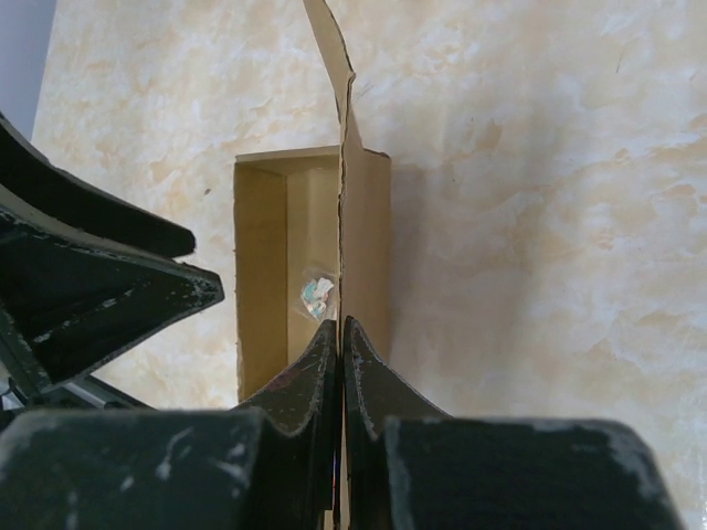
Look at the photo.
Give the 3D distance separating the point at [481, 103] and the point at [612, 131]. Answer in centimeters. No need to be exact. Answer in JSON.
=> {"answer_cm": 8}
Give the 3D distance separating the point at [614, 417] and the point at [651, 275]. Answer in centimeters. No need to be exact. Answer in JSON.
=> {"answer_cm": 8}
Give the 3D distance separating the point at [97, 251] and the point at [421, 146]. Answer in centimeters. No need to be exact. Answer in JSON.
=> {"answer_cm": 22}
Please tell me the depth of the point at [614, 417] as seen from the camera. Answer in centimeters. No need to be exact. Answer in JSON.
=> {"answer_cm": 24}
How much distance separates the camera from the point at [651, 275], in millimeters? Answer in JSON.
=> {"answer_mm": 234}
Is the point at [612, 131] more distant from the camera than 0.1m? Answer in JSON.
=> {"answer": true}
